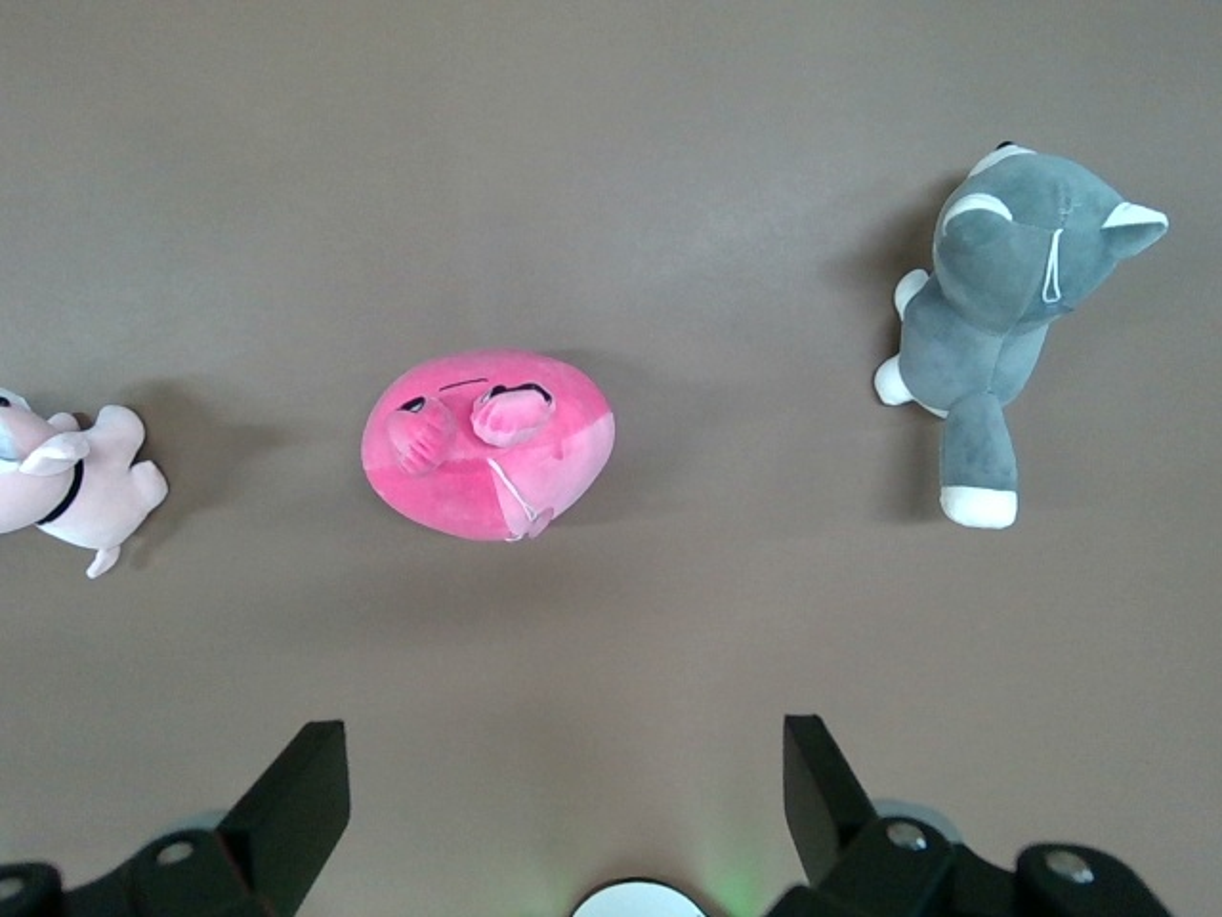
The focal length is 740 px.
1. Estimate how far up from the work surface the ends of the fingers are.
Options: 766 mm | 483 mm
483 mm
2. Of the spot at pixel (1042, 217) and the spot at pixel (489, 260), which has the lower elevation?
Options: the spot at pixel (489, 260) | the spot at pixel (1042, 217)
the spot at pixel (489, 260)
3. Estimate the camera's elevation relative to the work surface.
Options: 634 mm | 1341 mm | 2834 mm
634 mm
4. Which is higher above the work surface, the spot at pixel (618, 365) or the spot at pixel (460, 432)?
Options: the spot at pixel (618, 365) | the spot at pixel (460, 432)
the spot at pixel (460, 432)
